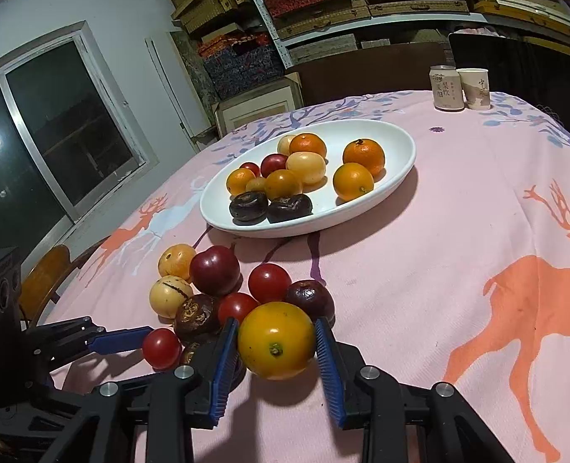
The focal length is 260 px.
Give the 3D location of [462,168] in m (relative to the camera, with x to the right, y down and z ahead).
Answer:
(0.194, -0.074, 0.229)

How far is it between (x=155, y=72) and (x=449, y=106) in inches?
63.80

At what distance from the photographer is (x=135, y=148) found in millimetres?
1311

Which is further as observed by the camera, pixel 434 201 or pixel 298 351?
pixel 434 201

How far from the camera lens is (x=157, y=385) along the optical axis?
6.3 centimetres

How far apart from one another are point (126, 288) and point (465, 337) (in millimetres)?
334

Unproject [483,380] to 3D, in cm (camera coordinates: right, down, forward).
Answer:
(9.8, 6.8, 8.0)

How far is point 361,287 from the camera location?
164 millimetres

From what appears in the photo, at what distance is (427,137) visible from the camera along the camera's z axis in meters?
0.316

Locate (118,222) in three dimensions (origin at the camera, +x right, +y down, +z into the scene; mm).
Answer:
(-905, -71, 1192)

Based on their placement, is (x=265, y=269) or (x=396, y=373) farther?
(x=265, y=269)

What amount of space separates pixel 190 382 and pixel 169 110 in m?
1.715

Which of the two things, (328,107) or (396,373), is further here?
(328,107)

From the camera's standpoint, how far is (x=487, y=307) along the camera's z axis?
0.363 ft

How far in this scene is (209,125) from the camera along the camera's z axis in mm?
1662

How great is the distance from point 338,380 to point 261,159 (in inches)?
13.86

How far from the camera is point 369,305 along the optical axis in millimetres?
151

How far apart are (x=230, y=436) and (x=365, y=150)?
25.6 cm

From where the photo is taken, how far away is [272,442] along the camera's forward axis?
0.098 metres

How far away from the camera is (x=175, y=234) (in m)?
0.329

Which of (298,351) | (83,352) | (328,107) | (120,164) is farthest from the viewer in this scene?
(120,164)

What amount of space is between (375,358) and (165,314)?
0.164 m

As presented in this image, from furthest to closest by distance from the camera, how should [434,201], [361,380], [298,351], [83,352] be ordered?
[434,201] > [83,352] > [298,351] > [361,380]
